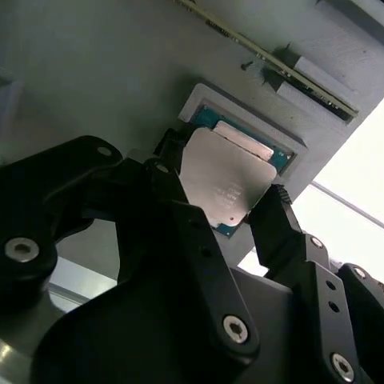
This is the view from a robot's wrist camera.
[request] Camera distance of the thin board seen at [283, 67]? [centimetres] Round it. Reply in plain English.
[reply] The distance between the lens and the thin board seen at [283, 67] is 10 cm.
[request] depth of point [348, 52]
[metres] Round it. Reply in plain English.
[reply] Relative to the camera, point [348, 52] sits at a depth of 0.12 m.
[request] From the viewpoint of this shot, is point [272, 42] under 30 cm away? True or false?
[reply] true
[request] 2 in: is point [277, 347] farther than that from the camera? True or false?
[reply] true
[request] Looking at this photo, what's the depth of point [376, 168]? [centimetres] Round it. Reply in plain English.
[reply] Looking through the camera, point [376, 168] is about 16 cm away.
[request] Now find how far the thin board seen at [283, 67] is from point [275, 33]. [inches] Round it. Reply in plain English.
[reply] The vector from point [275, 33] to the thin board seen at [283, 67] has a length of 1 in.
